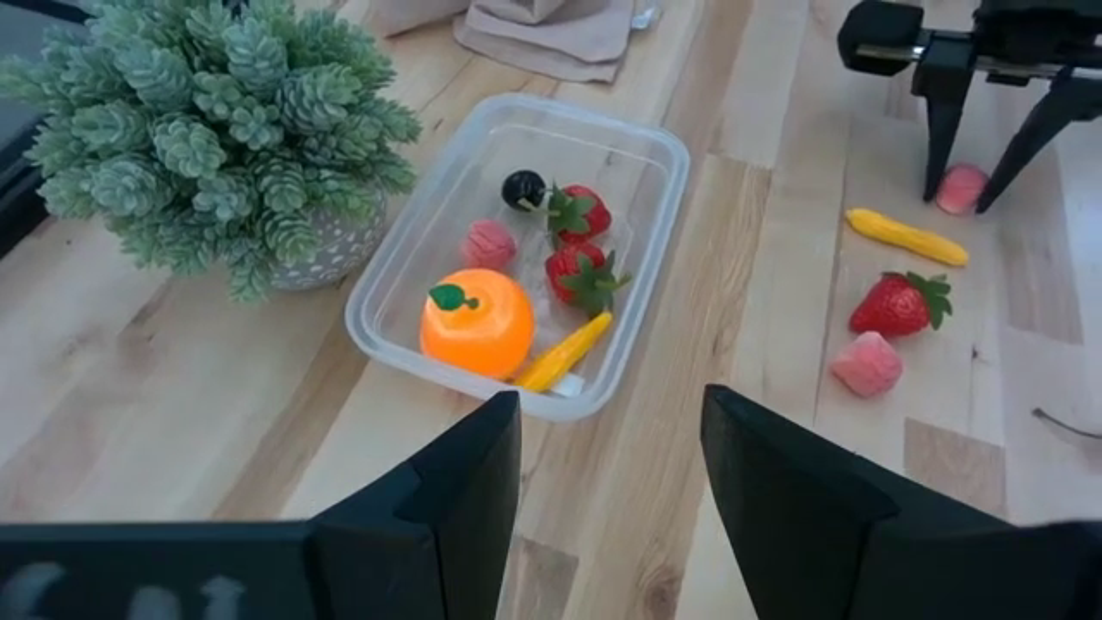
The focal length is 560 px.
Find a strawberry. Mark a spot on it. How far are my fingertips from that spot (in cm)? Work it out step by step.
Where the fingertips would meet: at (608, 413), depth ≈ 11.0 cm
Strawberry: at (904, 303), depth ≈ 27.7 cm
Forward = object depth - fingertip depth = 27.7 - 11.0 = 16.7 cm
Right of the fingertips ≈ 16.4 cm
Down from the fingertips ≈ -2.5 cm
Distance = √(forward² + right² + down²) = √(16.7² + 16.4² + (-2.5)²) = 23.5 cm
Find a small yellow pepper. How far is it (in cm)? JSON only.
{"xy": [548, 369], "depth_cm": 27.3}
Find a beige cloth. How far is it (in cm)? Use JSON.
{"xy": [557, 37], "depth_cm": 40.1}
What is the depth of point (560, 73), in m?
0.402
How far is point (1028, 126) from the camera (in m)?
0.307
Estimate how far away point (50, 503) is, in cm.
24.8
